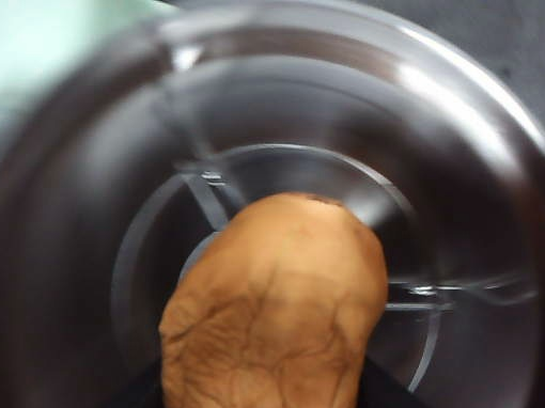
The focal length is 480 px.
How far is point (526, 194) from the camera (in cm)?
14.3
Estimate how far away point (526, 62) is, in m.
0.227
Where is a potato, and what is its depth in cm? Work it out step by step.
Position in the image: (269, 364)
Edges: (162, 350), (364, 357)
Apparent size = √((364 − 162)² + (357 − 350)²) = 202 px
Actual size ≈ 4.3 cm
Distance = focal length × actual size / apparent size = 480 × 4.3 / 202 = 10.2 cm
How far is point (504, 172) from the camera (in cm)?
14.3
